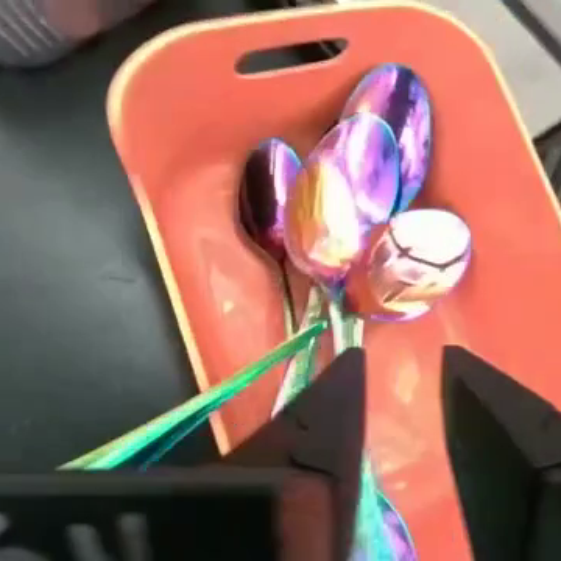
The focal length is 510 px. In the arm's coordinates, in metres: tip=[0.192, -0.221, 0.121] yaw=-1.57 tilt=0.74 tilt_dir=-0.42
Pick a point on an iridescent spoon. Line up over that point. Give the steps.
Iridescent spoon: at (268, 176)
Where the gripper would land: (279, 406)
Offset right in the image ≈ -0.016 m
Offset up in the image ≈ 0.092 m
Image right, in the arm's axes = (cos(yaw), sin(yaw)) = (cos(-1.57), sin(-1.57)) = (0.001, -1.000)
Image up, in the arm's axes = (-sin(yaw), cos(yaw)) = (1.000, 0.001)
Move = offset right × image right + offset up × image up = -0.016 × (0.001, -1.000) + 0.092 × (1.000, 0.001) = (0.092, 0.016) m
Goal = tip + move = (0.192, -0.221) + (0.092, 0.016) = (0.284, -0.205) m
Length of the move = √(0.092² + 0.016²) = 0.093 m
Lined up before the move (within 0.02 m)? 0.093 ≥ 0.02, so no
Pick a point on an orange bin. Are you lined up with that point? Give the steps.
Orange bin: at (192, 109)
Where the gripper would land: (279, 406)
Offset right in the image ≈ -0.049 m
Offset up in the image ≈ 0.093 m
Image right, in the arm's axes = (cos(yaw), sin(yaw)) = (cos(-1.57), sin(-1.57)) = (0.001, -1.000)
Image up, in the arm's axes = (-sin(yaw), cos(yaw)) = (1.000, 0.001)
Move = offset right × image right + offset up × image up = -0.049 × (0.001, -1.000) + 0.093 × (1.000, 0.001) = (0.093, 0.049) m
Goal = tip + move = (0.192, -0.221) + (0.093, 0.049) = (0.285, -0.172) m
Length of the move = √(0.093² + 0.049²) = 0.105 m
Lined up (within 0.02 m)? 0.105 ≥ 0.02, so no
